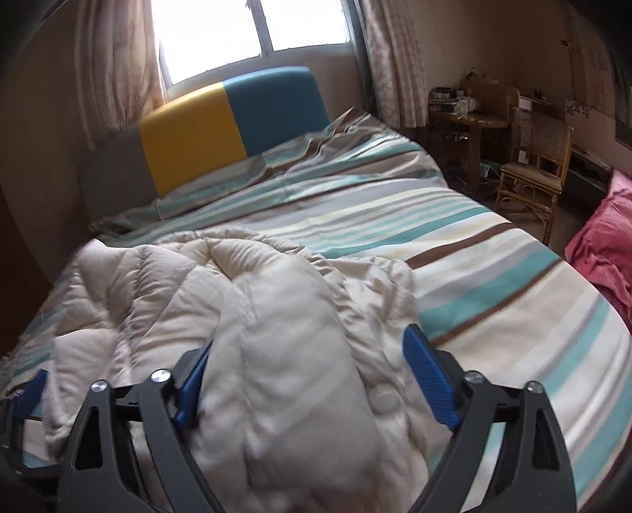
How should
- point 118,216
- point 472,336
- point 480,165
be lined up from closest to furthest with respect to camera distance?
point 472,336 < point 118,216 < point 480,165

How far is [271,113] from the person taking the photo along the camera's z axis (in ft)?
2.717

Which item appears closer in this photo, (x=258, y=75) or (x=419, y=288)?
(x=419, y=288)

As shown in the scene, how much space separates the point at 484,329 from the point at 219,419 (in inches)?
7.60

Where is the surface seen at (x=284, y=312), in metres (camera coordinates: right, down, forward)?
(-0.013, 0.020, 0.098)

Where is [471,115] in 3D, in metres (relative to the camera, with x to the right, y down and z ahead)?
(0.912, -0.860, 1.018)

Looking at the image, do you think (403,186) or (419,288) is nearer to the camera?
(419,288)

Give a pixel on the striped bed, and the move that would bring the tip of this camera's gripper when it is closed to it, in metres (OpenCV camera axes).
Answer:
(493, 252), offset (0.195, -0.047, 0.090)

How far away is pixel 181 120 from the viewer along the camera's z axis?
71.5cm

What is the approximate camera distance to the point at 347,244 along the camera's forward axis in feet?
0.915

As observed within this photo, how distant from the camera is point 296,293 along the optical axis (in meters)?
0.106

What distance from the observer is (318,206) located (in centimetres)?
36.6

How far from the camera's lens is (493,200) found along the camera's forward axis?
114.2cm

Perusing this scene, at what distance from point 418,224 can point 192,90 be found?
4.080 feet

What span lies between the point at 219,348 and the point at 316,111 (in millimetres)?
1046

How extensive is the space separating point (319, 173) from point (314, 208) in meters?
0.308

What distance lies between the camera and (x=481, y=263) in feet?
0.694

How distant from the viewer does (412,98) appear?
98.6cm
